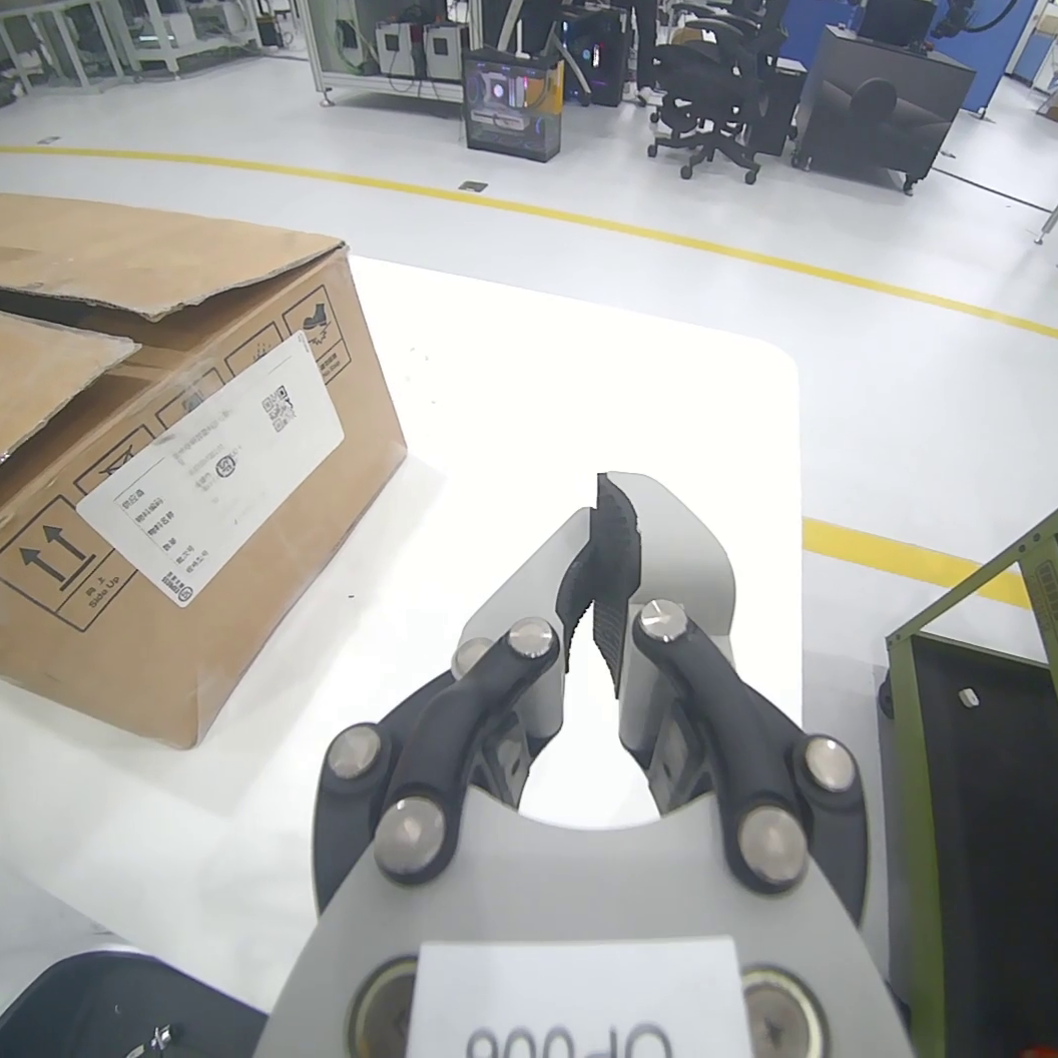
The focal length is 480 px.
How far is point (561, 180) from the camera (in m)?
2.380
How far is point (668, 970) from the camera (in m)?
0.048
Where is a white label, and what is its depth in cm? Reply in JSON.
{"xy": [176, 508], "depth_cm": 20.2}
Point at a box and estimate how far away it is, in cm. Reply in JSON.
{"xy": [190, 428], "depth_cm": 19.9}
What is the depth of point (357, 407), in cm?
29.8
